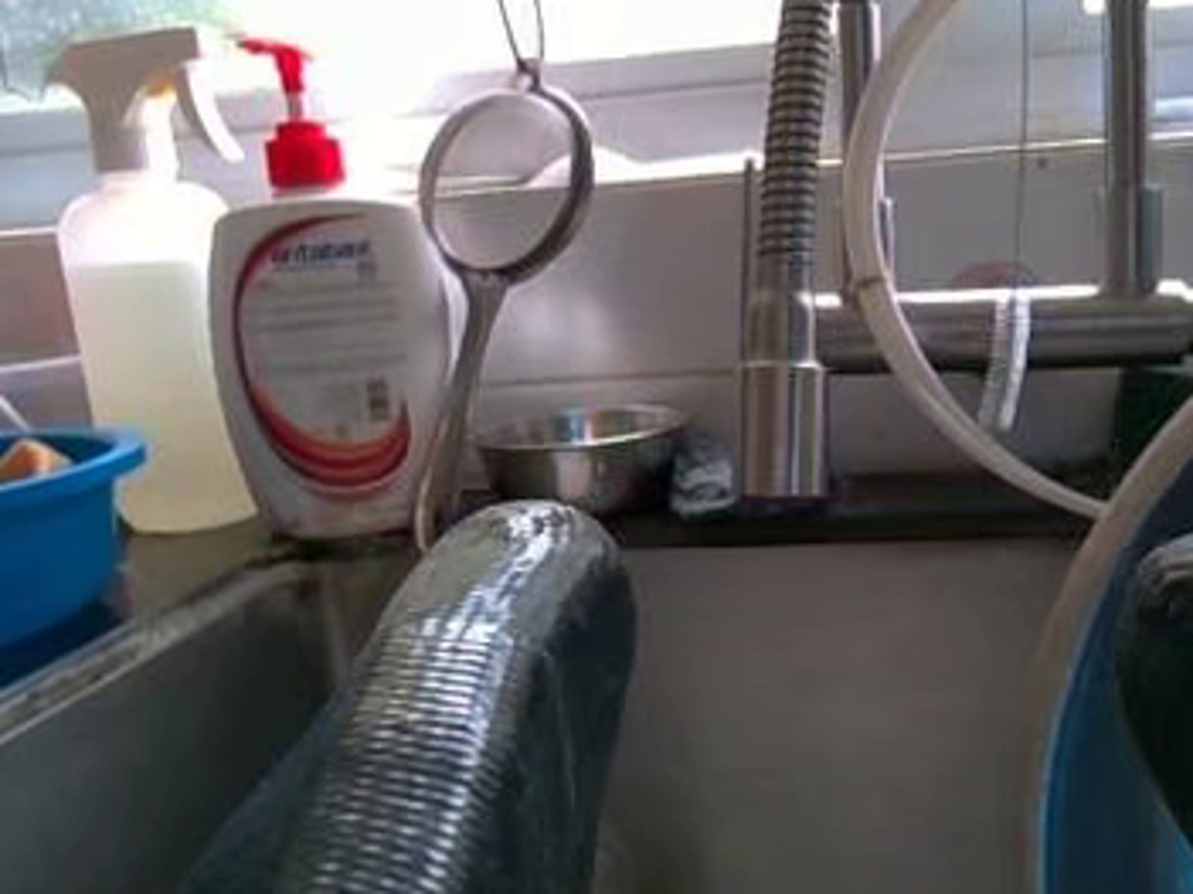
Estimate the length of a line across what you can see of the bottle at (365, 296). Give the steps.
Real span ≈ 9.4 cm
Opposite edges: (210, 282), (458, 305)
Span in the image = √((458 − 210)² + (305 − 282)²) = 249 px
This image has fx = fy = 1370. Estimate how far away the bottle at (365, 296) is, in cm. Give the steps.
Depth = focal length × real span ÷ span in the image = 1370 × 9.4 ÷ 249 = 51.7 cm
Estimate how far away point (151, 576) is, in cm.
50.8
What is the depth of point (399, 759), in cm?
6.4
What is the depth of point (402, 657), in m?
0.073
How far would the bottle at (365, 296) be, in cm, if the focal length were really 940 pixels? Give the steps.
Depth = focal length × real span ÷ span in the image = 940 × 9.4 ÷ 249 = 35.5 cm
